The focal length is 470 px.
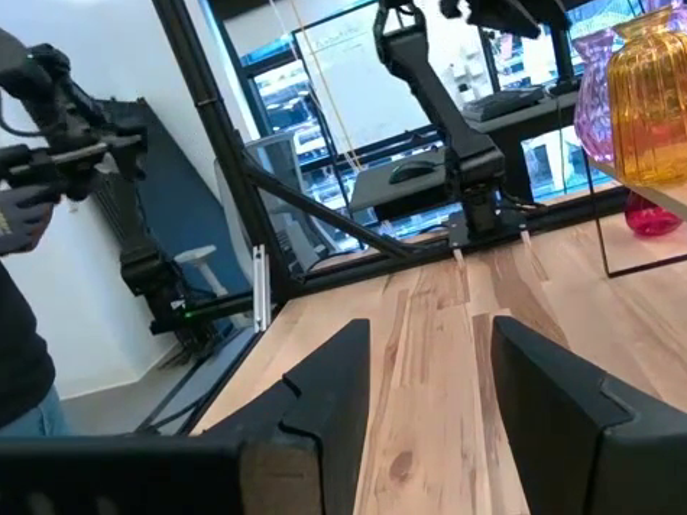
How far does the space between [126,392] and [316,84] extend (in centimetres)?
239.7

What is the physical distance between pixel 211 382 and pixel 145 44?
3.273 meters

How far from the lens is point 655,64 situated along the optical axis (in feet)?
0.907

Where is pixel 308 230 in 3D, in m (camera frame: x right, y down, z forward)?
(-0.151, -0.122, 2.173)

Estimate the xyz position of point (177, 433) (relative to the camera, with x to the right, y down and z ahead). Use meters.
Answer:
(-0.179, 0.191, 0.529)

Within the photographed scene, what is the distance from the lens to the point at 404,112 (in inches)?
130.86

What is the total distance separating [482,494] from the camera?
30.7cm

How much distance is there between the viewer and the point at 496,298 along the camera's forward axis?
1.841 ft

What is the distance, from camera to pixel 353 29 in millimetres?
3195

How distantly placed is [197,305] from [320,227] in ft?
4.527

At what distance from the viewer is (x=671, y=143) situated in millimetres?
281

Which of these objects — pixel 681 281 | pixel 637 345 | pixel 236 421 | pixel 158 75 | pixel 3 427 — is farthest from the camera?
pixel 158 75

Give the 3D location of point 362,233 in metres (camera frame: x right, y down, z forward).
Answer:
(0.033, -0.039, 0.772)

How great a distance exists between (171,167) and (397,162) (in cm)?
236.2

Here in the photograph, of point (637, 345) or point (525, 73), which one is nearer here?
point (637, 345)

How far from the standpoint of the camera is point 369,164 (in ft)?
11.519

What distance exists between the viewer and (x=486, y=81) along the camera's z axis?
10.318ft

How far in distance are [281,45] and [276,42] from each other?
0.037 meters

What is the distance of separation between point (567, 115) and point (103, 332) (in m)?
3.009

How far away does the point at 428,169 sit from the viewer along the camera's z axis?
1200 mm

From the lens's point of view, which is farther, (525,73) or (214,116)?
(525,73)

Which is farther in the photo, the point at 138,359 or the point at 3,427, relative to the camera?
the point at 138,359

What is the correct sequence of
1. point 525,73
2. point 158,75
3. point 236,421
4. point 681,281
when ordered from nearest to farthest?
point 236,421 → point 681,281 → point 525,73 → point 158,75
